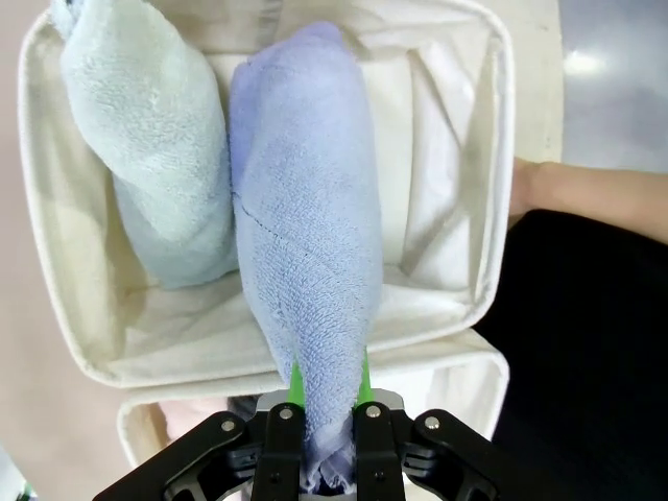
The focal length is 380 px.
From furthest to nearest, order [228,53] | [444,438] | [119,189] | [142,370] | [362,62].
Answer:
[362,62] → [228,53] → [119,189] → [142,370] → [444,438]

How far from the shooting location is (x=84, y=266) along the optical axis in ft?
0.623

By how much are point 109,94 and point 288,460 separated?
134 mm

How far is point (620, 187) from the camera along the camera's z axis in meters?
0.285

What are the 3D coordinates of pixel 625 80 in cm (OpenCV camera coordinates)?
(149.0, -90.8, 136.5)

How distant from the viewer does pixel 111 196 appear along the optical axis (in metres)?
0.237

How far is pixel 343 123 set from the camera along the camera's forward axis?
15.4 cm

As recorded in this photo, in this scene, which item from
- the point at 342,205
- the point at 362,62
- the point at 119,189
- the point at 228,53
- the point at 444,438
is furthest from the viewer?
the point at 362,62

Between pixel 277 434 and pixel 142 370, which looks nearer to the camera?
pixel 277 434

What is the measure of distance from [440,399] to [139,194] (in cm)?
31.8

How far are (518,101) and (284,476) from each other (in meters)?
1.526

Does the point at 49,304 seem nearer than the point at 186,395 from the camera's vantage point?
No

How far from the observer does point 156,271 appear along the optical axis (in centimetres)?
27.3

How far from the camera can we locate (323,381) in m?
0.114

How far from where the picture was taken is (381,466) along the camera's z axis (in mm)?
79

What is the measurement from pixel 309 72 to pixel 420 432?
0.504 feet

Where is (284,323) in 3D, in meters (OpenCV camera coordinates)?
(-0.018, 0.023, 0.132)

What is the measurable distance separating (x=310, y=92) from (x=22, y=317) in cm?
35.6

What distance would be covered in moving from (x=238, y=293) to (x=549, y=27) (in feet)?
5.358

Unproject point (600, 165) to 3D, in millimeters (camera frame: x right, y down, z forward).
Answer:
(1290, -450, 1480)

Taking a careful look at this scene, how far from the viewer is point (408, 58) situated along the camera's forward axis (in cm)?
28.1

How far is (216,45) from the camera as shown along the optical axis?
242 mm

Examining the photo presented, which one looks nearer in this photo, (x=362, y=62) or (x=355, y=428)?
(x=355, y=428)
